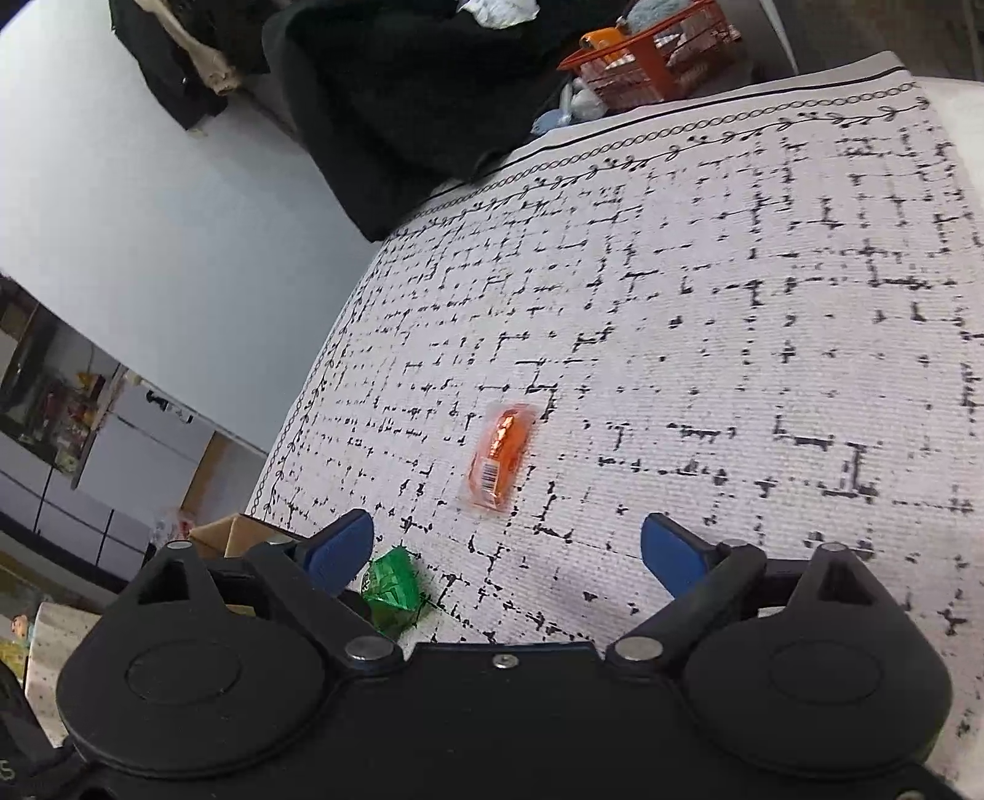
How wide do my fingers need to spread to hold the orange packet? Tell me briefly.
Best guess: 2.4 centimeters.
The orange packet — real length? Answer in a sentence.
I'd say 5.9 centimeters.
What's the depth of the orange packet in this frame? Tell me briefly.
Maybe 24.5 centimeters.
